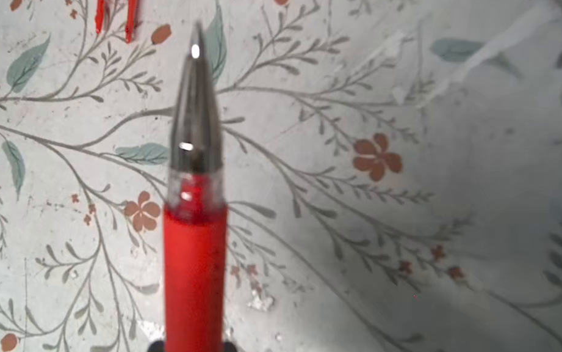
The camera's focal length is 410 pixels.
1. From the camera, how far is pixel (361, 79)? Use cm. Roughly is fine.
~14 cm
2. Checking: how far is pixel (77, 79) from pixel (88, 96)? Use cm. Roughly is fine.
~1 cm
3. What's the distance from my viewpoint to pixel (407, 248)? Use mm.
~138 mm
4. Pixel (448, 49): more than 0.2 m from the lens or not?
no
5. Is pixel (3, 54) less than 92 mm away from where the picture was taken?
no
